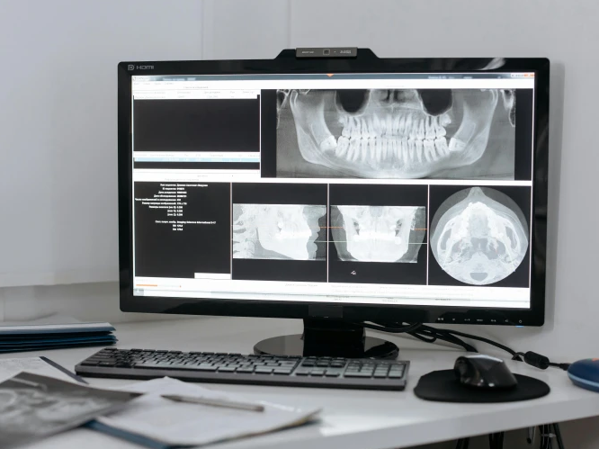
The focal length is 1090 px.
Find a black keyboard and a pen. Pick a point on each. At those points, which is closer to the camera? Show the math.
Black keyboard: at (248, 369), depth ~ 132.8 cm
Pen: at (215, 402), depth ~ 119.6 cm
Comparison: 119.6 < 132.8
Closer to the camera: pen
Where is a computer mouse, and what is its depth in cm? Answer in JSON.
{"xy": [484, 372], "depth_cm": 127.6}
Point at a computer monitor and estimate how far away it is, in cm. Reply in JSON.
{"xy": [334, 190], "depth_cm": 148.4}
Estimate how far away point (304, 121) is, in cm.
149.1
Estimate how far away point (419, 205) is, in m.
1.465
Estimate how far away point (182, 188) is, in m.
1.524
